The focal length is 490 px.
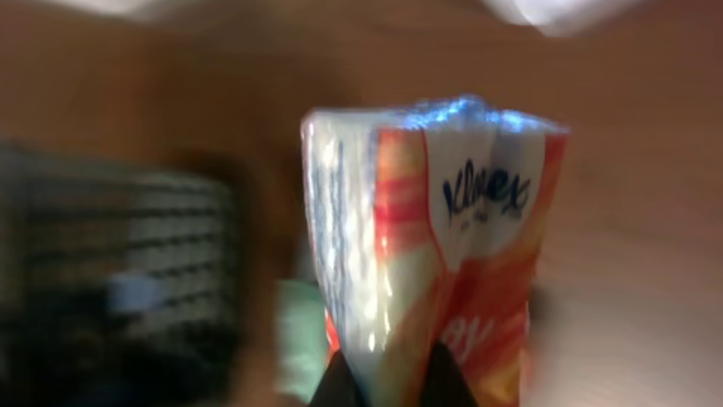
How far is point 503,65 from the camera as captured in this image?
39.1 cm

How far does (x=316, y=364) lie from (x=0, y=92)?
702mm

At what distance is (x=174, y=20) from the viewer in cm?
70.0

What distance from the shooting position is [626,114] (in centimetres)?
33.4

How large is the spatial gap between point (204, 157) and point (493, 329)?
2.046 feet

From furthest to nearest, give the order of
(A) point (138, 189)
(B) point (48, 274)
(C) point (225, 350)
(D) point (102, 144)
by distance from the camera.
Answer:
(D) point (102, 144) > (C) point (225, 350) > (A) point (138, 189) > (B) point (48, 274)

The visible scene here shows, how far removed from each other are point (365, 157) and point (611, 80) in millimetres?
330

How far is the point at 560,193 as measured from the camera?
1.199 ft

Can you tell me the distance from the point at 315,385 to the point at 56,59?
738 mm

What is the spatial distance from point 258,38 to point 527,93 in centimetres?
34.6

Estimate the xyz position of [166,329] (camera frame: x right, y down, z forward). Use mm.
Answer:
(-228, 149, 577)

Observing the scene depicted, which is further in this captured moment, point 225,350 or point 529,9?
point 225,350

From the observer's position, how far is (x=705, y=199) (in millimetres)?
305

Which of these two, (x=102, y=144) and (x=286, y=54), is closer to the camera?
(x=286, y=54)

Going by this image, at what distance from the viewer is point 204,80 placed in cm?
66.1

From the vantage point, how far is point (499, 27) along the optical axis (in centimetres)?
39.2

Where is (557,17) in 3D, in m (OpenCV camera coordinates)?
(0.149, -0.141, 0.361)

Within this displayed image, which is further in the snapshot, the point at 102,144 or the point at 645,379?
the point at 102,144

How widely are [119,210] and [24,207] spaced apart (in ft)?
0.296

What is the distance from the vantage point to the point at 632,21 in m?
0.329

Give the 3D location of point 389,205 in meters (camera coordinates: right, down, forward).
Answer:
(0.004, 0.000, 0.074)

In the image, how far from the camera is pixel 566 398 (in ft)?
1.216

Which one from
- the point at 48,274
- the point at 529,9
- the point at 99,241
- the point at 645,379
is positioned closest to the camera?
the point at 645,379
